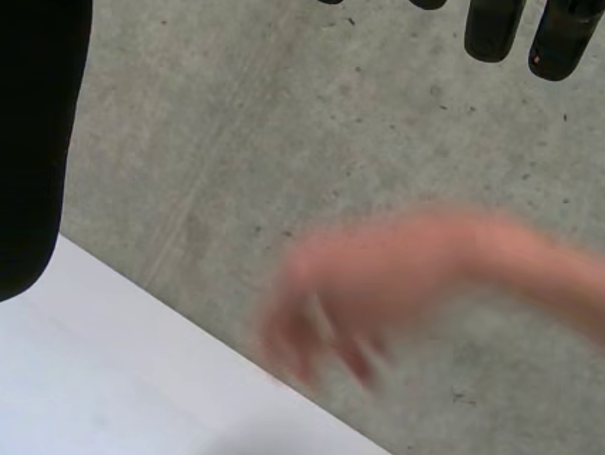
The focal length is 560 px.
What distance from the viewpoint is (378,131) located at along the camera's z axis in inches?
25.78

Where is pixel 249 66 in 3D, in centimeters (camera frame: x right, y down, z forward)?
(-6.5, -19.7, 68.4)

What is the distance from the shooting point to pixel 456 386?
664 millimetres

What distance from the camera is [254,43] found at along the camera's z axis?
680 millimetres

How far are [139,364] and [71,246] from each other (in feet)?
0.750

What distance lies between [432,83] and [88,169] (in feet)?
1.503

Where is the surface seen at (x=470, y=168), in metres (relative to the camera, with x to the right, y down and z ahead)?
(0.192, -0.067, 0.635)

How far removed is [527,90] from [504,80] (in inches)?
1.06

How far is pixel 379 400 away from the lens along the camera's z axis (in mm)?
689

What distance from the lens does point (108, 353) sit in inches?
23.67

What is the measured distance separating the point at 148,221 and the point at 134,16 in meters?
0.263

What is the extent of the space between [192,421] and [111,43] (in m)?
0.481

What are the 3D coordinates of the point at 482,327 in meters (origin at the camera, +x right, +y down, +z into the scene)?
(0.210, 0.117, 0.650)

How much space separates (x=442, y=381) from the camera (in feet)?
2.191

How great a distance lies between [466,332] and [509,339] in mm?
48

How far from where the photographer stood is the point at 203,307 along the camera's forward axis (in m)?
0.732

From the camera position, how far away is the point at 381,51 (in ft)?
2.114

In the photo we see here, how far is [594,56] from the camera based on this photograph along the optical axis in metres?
0.590
